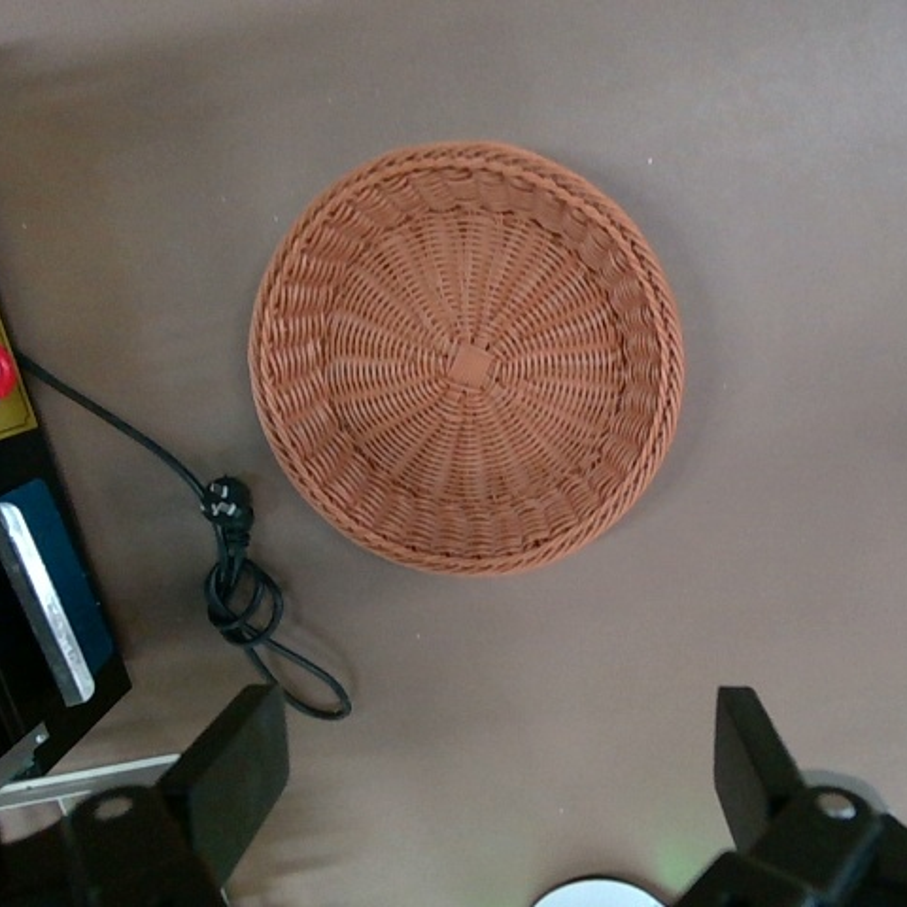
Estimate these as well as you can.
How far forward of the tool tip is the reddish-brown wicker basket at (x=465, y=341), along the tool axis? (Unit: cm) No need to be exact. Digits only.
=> 38
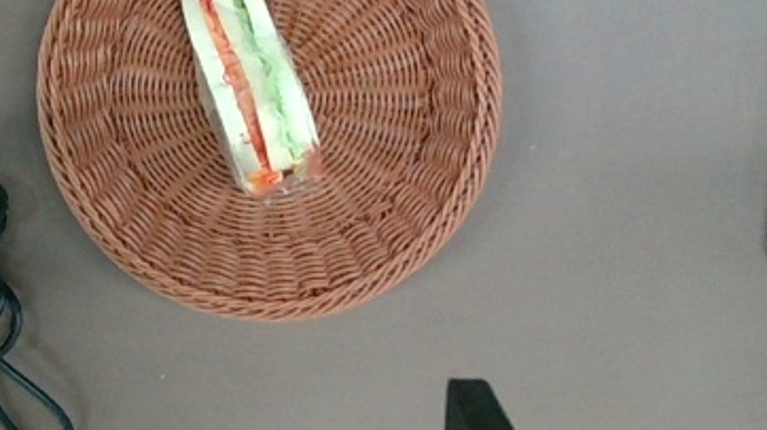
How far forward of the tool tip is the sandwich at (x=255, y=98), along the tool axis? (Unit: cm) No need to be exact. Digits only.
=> 31
